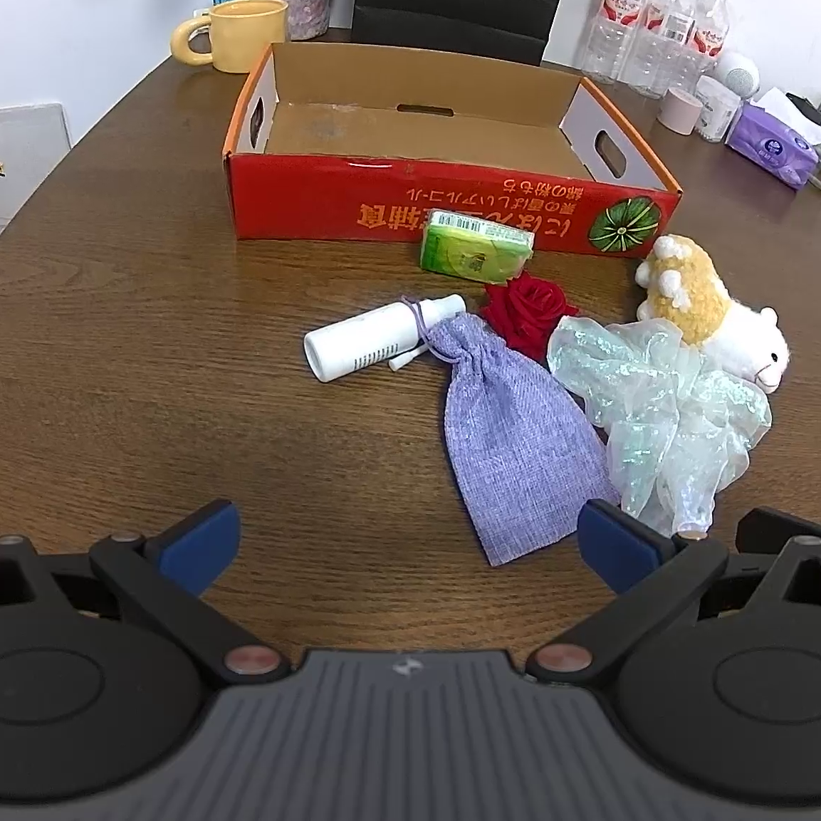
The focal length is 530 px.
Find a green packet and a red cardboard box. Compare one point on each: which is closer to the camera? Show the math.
Green packet: at (463, 247), depth ≈ 32.5 cm
Red cardboard box: at (349, 141), depth ≈ 45.4 cm
Compare the depths: 32.5 < 45.4
Answer: green packet
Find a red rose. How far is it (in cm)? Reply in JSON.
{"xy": [523, 311], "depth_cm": 30.2}
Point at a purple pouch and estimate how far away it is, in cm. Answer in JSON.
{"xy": [776, 147], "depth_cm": 58.4}
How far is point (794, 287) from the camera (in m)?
0.442
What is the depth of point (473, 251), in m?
0.328
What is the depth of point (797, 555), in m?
0.075
